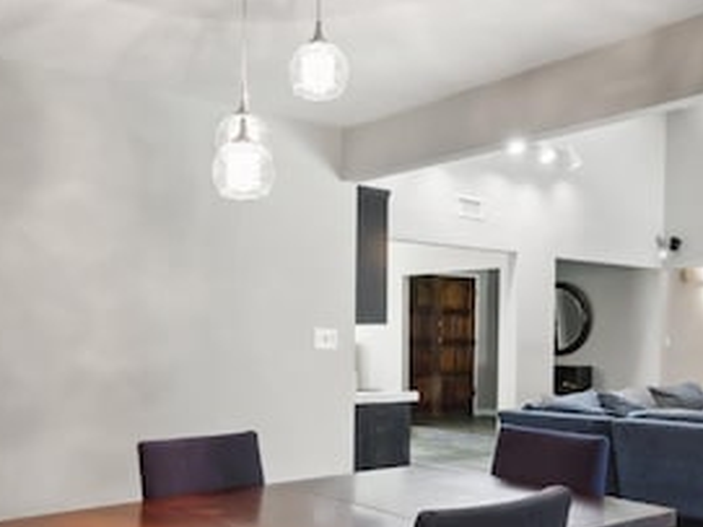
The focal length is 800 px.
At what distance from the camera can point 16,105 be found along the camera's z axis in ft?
11.1

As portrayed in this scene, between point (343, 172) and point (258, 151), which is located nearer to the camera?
point (258, 151)

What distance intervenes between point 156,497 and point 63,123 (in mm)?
1840

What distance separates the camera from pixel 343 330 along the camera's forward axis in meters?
4.65

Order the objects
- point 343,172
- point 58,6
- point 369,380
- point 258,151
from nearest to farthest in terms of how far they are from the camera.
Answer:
point 258,151, point 58,6, point 343,172, point 369,380

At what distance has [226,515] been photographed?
2.30 metres

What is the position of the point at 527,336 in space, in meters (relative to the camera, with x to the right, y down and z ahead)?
(1.77, 0.75, 8.30)

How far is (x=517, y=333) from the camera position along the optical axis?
8.23m

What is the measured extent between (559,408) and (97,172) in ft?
12.3

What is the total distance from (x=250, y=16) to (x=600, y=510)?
204 cm

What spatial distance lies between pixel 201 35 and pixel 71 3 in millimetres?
519

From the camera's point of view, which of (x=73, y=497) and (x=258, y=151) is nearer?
(x=258, y=151)

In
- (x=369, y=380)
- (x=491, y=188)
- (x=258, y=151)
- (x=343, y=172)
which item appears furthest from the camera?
(x=369, y=380)

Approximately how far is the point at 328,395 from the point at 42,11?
8.44ft

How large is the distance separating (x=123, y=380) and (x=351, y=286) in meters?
1.51

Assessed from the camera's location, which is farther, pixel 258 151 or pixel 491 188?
pixel 491 188

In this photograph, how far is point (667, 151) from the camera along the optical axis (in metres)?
9.86

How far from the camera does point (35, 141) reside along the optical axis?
344 cm

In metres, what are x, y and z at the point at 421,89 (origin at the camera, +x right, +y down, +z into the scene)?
(0.32, -0.84, 3.92)

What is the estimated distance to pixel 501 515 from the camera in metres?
1.65

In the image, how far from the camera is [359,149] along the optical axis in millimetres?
4562

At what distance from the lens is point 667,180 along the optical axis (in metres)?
9.86

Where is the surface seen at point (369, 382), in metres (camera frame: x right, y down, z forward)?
(0.19, 1.45, 9.70)
